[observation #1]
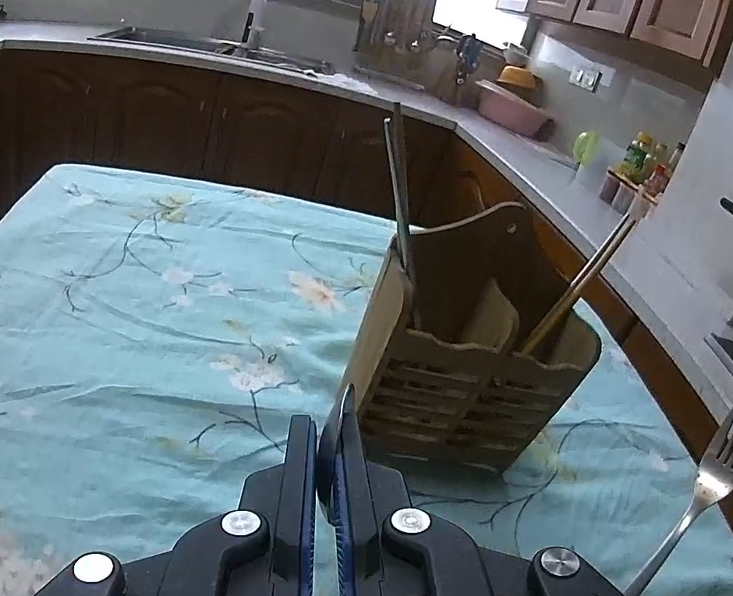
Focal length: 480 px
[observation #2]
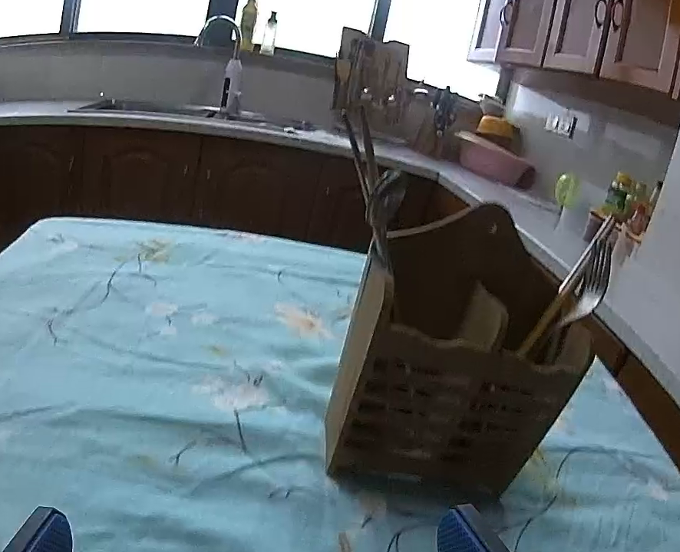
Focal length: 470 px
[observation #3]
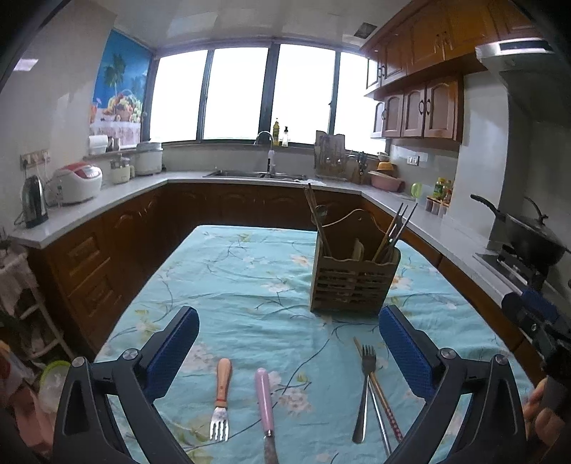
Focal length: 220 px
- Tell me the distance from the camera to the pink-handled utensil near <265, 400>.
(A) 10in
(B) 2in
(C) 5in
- A
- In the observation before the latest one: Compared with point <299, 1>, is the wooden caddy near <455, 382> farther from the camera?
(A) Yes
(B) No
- B
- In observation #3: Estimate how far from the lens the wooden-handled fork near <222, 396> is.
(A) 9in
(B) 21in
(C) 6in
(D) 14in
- A
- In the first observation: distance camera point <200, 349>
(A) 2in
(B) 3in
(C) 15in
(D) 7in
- C
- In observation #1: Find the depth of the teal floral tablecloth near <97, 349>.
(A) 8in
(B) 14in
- B
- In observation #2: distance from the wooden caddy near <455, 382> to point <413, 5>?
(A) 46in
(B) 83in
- B
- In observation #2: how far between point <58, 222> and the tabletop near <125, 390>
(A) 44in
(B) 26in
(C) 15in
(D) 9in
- C
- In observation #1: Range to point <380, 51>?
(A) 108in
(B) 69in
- B
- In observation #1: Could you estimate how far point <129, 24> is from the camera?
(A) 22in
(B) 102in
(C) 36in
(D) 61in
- D
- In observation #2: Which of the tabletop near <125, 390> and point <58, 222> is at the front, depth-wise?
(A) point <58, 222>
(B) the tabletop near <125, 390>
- B
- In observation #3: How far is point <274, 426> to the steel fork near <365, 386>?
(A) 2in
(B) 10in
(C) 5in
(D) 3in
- C
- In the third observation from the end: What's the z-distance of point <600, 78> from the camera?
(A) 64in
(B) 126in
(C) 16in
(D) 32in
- A
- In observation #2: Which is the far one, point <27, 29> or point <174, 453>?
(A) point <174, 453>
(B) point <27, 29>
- B
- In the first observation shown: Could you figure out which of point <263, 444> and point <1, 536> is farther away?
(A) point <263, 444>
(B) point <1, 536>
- A
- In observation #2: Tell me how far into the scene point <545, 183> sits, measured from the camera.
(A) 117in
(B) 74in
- B
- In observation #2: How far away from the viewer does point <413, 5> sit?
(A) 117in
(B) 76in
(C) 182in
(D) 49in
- B
